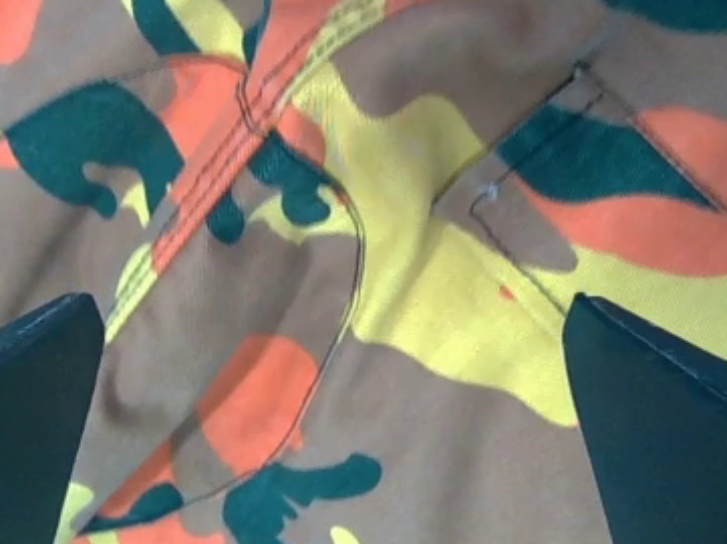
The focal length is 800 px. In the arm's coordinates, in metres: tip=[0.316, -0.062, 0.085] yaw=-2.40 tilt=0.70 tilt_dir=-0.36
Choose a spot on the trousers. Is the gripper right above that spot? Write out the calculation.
Trousers: pixel (355, 186)
Spot straight below the gripper: (438, 209)
Error right in the picture ≈ -0.024 m
Error up in the picture ≈ 0.005 m
Picture right, in the arm's axes = (cos(yaw), sin(yaw)) = (cos(-2.40), sin(-2.40)) = (-0.737, -0.675)
Picture up, in the arm's axes = (-sin(yaw), cos(yaw)) = (0.675, -0.737)
Move = error right · picture right + error up · picture up = -0.024 · (-0.737, -0.675) + 0.005 · (0.675, -0.737) = (0.021, 0.013) m
Target = tip + move = (0.316, -0.062) + (0.021, 0.013) = (0.337, -0.049) m
Length of the move = √(0.021² + 0.013²) = 0.025 m
Lined up (within 0.02 m)? 0.025 ≥ 0.02, so no
